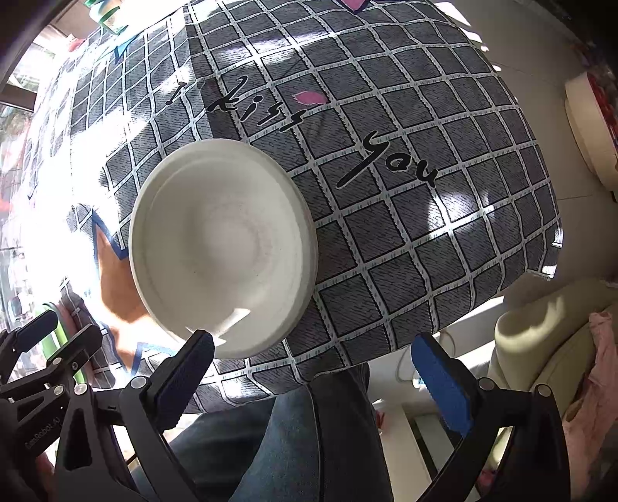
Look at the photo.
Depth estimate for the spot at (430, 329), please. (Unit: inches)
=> Roughly 6.9 in.
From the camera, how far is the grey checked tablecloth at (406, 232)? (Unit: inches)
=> That's 6.6 in.
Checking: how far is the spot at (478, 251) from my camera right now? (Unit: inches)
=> Depth: 6.4 in.
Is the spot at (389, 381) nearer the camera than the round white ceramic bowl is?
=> No
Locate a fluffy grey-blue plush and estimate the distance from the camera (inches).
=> I can't find the fluffy grey-blue plush in this picture.
